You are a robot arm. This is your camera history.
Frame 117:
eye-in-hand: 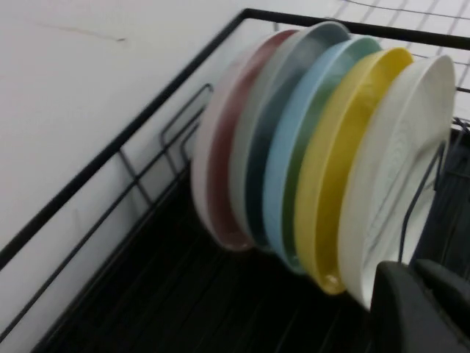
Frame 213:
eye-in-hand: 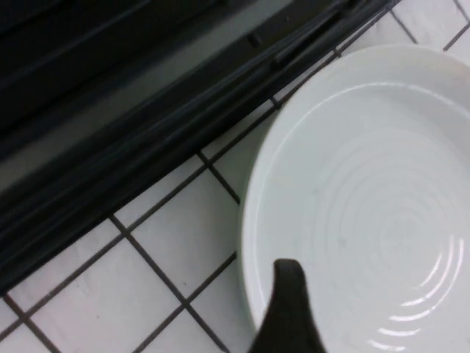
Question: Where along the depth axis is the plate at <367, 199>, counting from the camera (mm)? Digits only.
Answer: 308

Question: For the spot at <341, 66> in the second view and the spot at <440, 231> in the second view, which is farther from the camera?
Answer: spot at <440, 231> in the second view

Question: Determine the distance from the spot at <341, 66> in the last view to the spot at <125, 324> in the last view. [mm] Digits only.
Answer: 196

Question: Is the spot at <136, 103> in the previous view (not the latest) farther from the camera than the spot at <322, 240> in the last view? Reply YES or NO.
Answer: YES

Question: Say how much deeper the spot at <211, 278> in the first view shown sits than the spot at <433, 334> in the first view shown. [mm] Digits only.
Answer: 368

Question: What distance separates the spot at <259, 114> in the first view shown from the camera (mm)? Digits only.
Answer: 323

